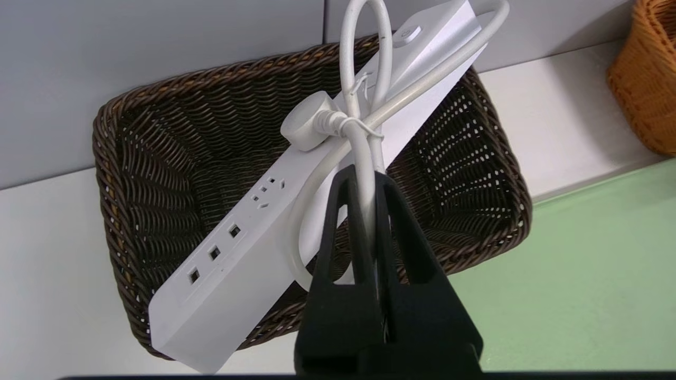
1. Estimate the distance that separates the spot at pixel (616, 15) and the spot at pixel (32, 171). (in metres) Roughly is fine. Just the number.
0.65
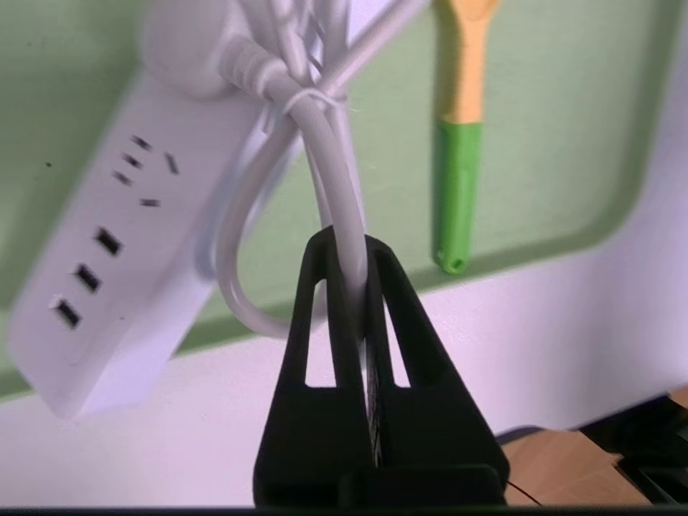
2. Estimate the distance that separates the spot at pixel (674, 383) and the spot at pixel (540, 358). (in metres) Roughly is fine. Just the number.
0.17
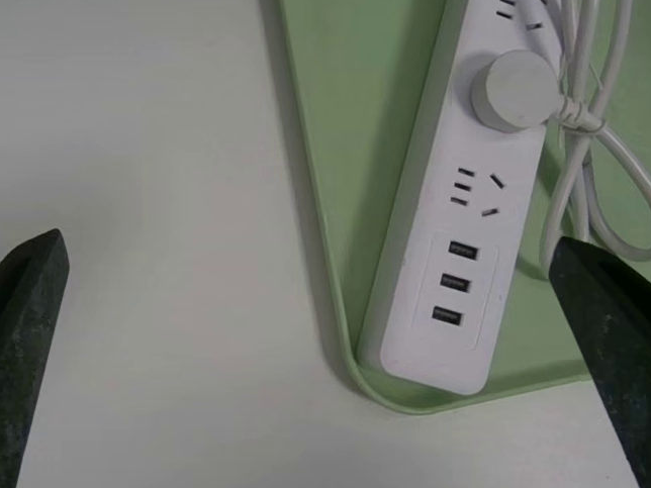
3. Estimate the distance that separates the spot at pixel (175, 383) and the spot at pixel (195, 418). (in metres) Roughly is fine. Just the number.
0.02
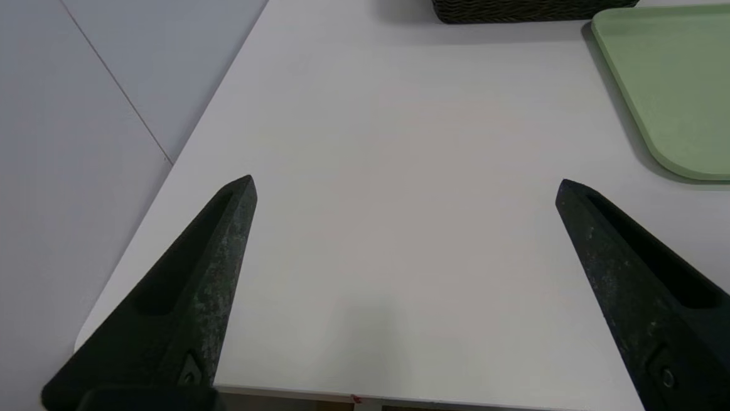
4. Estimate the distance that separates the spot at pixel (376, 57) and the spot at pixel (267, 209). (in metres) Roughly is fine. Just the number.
0.24
